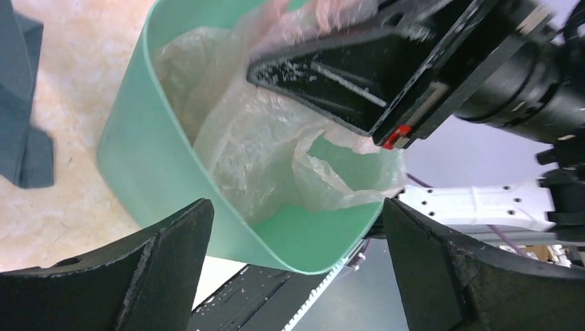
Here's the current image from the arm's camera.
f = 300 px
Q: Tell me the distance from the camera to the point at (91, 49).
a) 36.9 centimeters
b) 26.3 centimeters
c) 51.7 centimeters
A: a
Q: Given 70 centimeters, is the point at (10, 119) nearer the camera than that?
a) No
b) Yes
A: b
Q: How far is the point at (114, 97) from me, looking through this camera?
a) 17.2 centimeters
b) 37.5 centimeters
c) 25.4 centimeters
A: b
